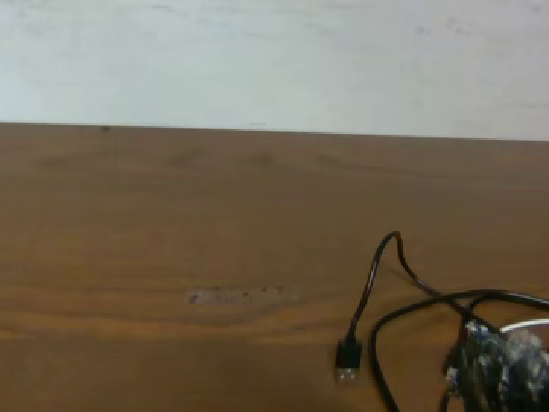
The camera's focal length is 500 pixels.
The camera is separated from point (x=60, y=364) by 28.6 cm.
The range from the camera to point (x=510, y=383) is 8.8 cm.
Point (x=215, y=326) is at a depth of 33.4 cm.
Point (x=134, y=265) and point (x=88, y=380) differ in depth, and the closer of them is point (x=88, y=380).
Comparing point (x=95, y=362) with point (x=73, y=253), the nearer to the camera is point (x=95, y=362).
